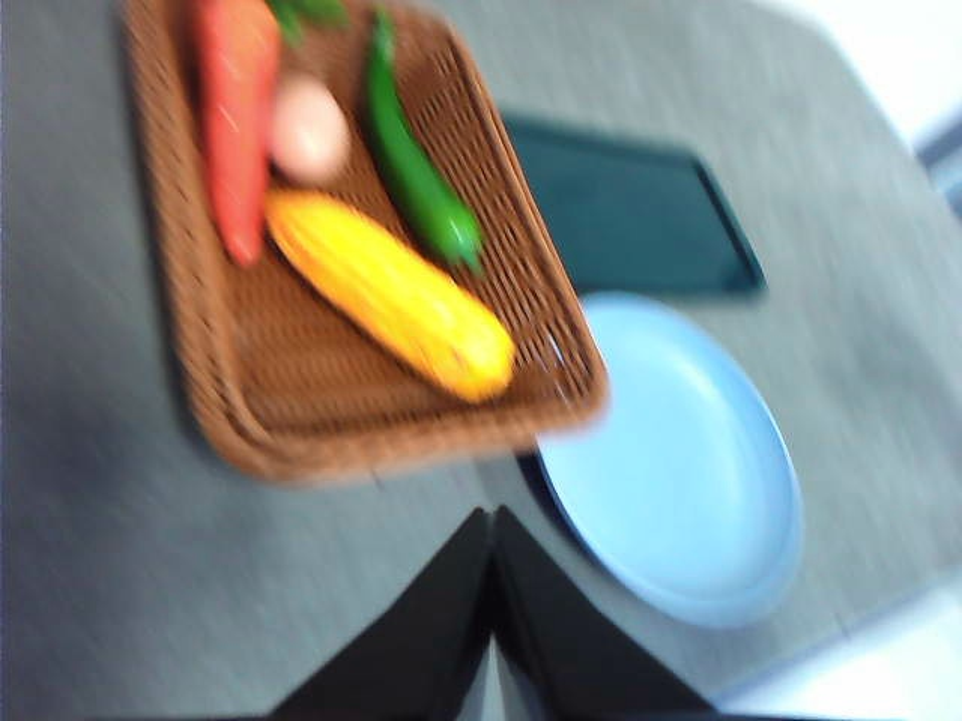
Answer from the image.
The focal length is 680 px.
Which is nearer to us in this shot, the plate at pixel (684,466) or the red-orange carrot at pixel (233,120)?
the red-orange carrot
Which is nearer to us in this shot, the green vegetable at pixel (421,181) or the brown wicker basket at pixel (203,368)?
the brown wicker basket
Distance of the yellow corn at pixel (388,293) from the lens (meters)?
approx. 0.317 m
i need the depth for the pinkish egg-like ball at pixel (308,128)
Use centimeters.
approx. 35.3 cm
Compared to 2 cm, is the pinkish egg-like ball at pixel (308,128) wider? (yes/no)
yes
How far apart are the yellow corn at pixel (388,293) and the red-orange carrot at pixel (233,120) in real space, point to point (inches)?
approx. 4.6 in
